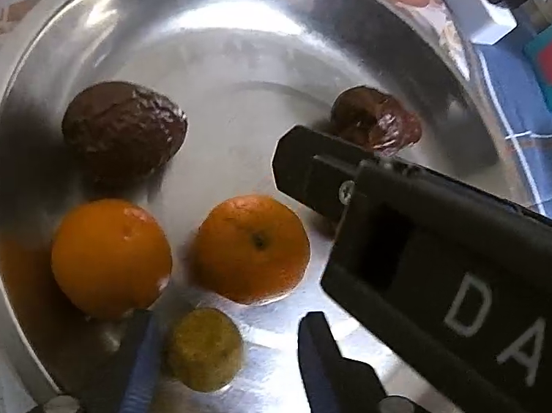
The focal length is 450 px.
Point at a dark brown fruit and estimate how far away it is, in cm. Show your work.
Pixel: (124, 129)
Edge pixels: (94, 86), (155, 171)
Size in pixels = √((155 - 94)² + (171 - 86)²) = 105 px
Real size ≈ 3.4 cm
Distance = focal length · real size / size in pixels = 450 · 3.4 / 105 = 14.6 cm
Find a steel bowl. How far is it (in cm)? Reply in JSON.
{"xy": [250, 33], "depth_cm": 19.8}
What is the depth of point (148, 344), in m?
0.105
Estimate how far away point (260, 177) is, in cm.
17.9
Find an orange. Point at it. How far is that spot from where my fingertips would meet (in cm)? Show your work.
Where the fingertips would meet: pixel (222, 321), depth ≈ 13.1 cm
Orange: pixel (112, 255), depth ≈ 11.9 cm
Forward = object depth - fingertip depth = 11.9 - 13.1 = -1.2 cm
Right of the fingertips ≈ -3.0 cm
Down from the fingertips ≈ -2.1 cm
Straight-line distance = √(forward² + right² + down²) = √((-1.2)² + (-3.0)² + (-2.1)²) = 3.9 cm
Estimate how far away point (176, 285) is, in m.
0.152
